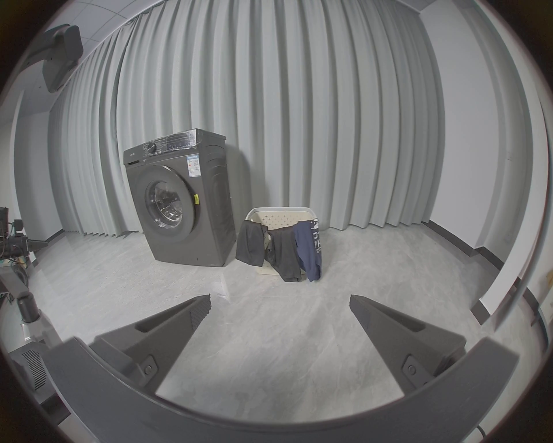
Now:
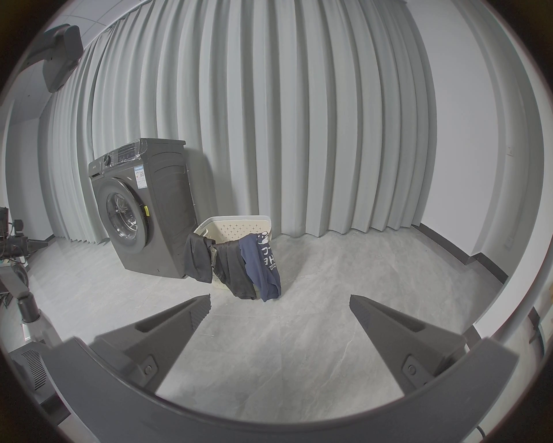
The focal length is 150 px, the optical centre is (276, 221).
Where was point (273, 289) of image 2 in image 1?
[317, 271]
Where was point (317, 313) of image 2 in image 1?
[354, 291]
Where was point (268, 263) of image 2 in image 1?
[316, 246]
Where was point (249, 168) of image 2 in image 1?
[284, 166]
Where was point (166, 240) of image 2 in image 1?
[213, 229]
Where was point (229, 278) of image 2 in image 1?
[280, 261]
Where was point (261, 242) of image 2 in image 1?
[313, 227]
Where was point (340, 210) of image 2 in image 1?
[361, 206]
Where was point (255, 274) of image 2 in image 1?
[307, 255]
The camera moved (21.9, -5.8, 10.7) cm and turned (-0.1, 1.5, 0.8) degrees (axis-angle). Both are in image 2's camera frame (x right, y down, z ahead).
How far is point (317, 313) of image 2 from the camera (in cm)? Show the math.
Same point in image 1: (354, 291)
Lens distortion: too large to triangulate
Estimated depth ≈ 62.9 cm
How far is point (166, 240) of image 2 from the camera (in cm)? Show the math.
Same point in image 1: (213, 229)
Lens distortion: too large to triangulate
Estimated depth ≈ 71.2 cm
